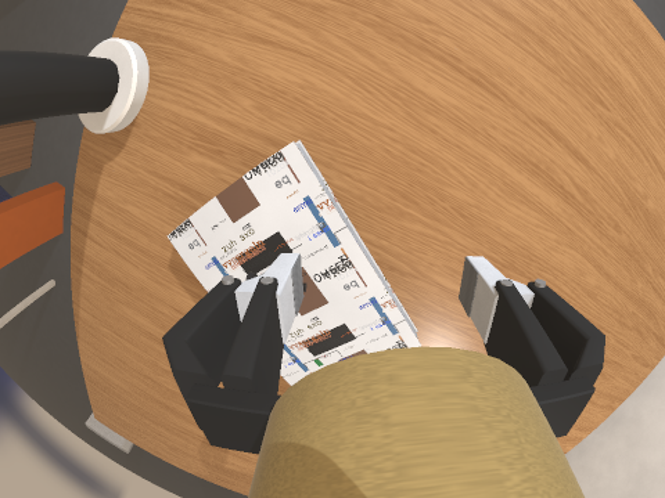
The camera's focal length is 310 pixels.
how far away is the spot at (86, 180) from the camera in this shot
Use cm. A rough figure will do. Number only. 26
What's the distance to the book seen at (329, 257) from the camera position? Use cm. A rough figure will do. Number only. 24
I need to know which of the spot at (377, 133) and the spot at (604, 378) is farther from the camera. spot at (604, 378)
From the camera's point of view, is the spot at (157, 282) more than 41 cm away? no
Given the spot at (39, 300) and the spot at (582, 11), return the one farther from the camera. spot at (39, 300)
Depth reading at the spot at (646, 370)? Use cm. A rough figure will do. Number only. 29
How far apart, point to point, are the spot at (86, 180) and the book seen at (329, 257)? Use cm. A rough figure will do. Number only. 28
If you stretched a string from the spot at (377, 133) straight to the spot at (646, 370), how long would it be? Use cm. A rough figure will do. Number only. 57
